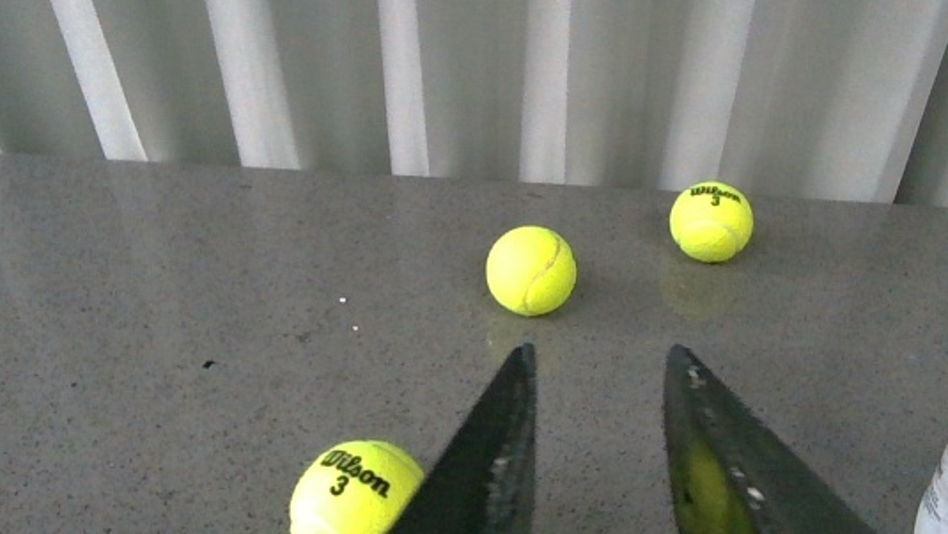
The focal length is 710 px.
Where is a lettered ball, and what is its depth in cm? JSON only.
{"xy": [711, 215], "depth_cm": 57.9}
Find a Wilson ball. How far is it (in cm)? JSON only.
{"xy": [530, 267], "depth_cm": 50.5}
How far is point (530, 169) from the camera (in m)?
0.719
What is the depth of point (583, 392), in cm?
47.0
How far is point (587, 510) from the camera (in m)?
0.391
